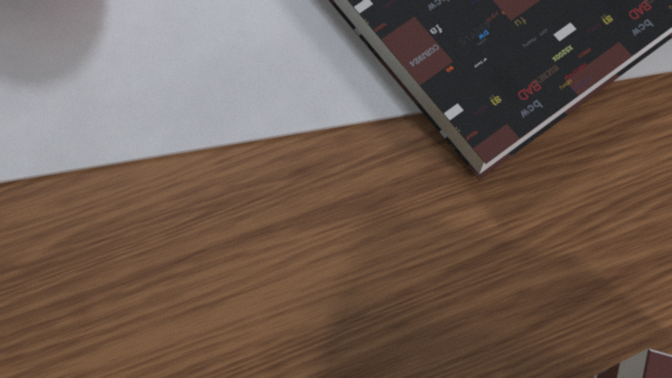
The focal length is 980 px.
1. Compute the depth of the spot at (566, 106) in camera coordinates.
~426 millimetres.
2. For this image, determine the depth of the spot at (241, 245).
~418 millimetres.
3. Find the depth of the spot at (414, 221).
~421 millimetres.
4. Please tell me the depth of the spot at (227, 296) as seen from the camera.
~412 millimetres.
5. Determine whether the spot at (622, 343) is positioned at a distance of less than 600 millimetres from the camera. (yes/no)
Yes.
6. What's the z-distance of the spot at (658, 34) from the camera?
~419 millimetres.
